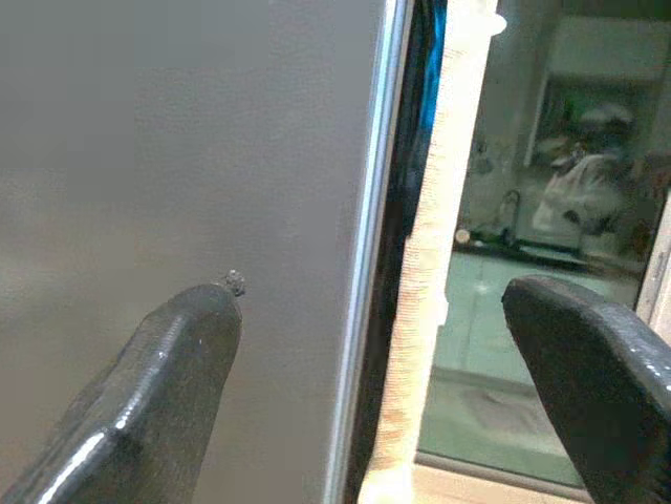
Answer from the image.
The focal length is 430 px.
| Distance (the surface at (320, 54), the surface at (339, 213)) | 6.2 cm |
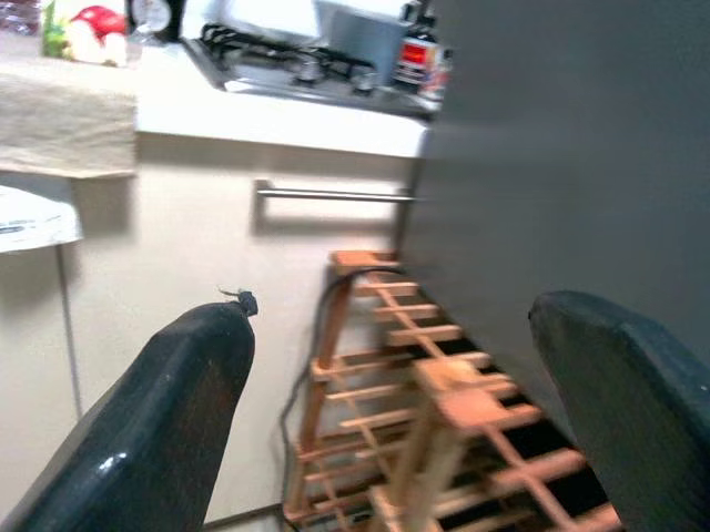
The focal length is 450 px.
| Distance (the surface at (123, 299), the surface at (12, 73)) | 22.7 cm |
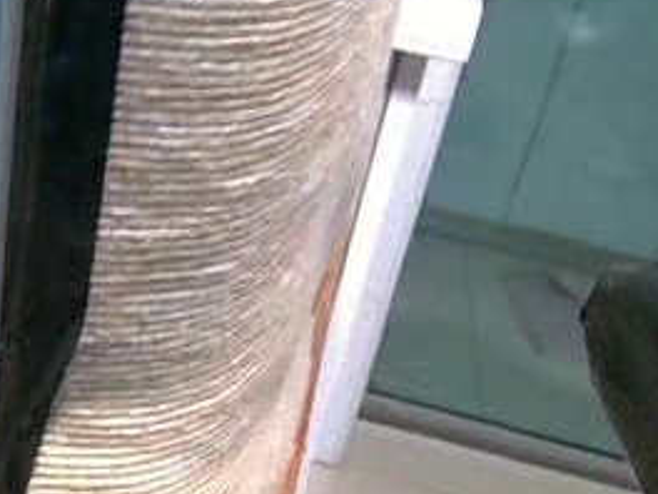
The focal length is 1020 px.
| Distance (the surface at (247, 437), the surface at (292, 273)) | 2.3 cm |
